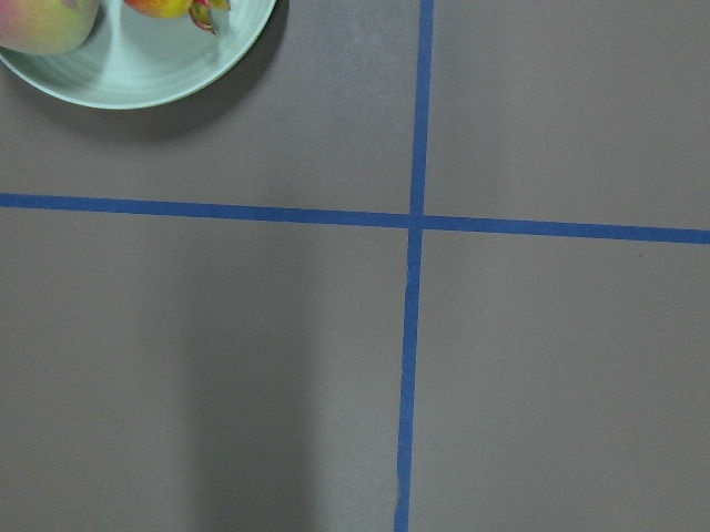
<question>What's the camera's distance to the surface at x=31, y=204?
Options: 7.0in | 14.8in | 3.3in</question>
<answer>14.8in</answer>
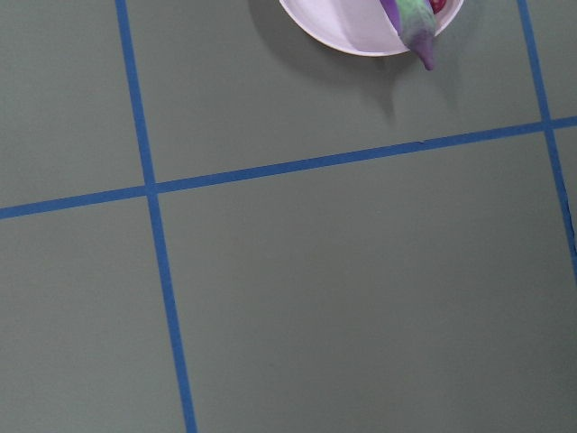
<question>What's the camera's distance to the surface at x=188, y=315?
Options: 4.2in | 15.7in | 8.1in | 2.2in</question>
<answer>15.7in</answer>
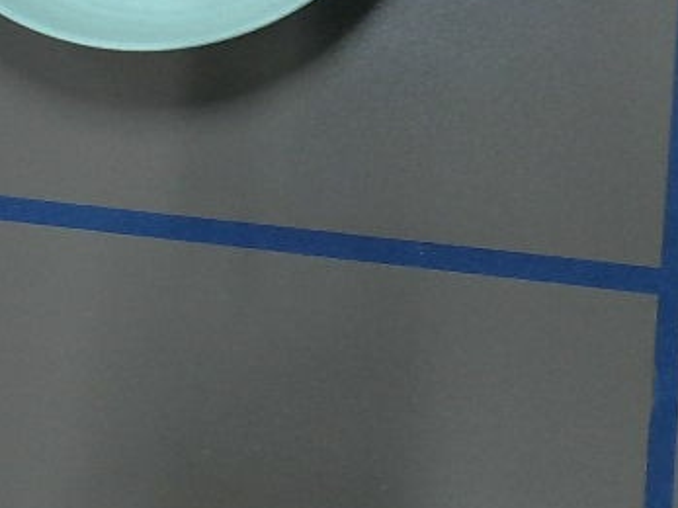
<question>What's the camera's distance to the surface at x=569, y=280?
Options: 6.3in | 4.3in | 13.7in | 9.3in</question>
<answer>13.7in</answer>
